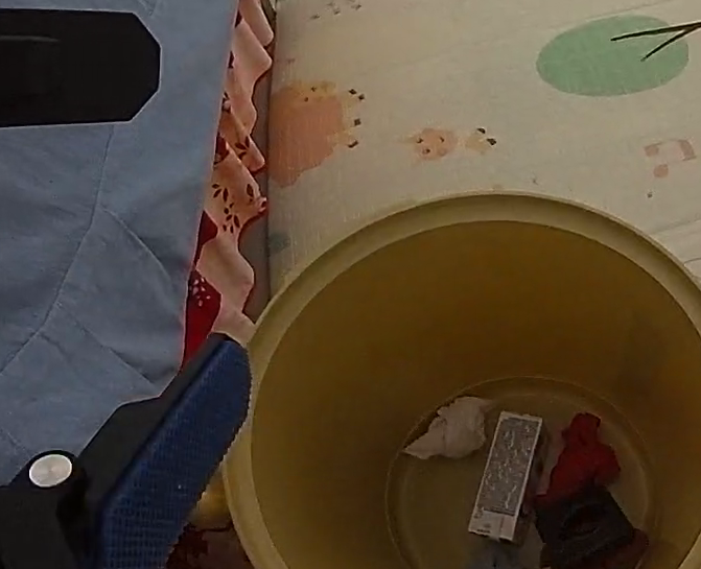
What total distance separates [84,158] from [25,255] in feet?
0.310

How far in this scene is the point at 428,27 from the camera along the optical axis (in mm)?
900

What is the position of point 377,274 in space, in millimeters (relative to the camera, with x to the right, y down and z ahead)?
(18, -7, 421)

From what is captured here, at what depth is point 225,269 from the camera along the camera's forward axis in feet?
1.917

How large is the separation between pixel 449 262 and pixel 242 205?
0.301 metres

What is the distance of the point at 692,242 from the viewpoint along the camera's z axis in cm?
60.2

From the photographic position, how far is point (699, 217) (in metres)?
0.613

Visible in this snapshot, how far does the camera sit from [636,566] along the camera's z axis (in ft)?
1.445

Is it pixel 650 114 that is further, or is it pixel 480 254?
pixel 650 114

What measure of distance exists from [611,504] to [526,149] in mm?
432

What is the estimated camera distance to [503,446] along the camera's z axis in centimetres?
52.1

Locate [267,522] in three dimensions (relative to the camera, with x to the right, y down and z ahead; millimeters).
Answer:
(-50, 133, 340)

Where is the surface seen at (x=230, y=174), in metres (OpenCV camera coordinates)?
(-0.123, -0.106, 0.635)

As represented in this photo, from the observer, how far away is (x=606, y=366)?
1.600ft

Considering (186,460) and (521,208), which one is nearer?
(186,460)

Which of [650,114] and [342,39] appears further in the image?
[342,39]

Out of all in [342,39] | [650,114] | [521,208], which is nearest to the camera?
[521,208]

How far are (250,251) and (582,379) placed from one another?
388 millimetres

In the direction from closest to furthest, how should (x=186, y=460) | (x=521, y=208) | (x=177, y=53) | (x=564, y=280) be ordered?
(x=186, y=460) → (x=521, y=208) → (x=564, y=280) → (x=177, y=53)

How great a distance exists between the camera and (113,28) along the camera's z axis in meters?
0.100

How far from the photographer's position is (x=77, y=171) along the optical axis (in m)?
0.374

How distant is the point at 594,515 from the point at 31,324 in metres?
0.426

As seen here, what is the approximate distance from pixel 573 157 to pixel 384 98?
0.277m
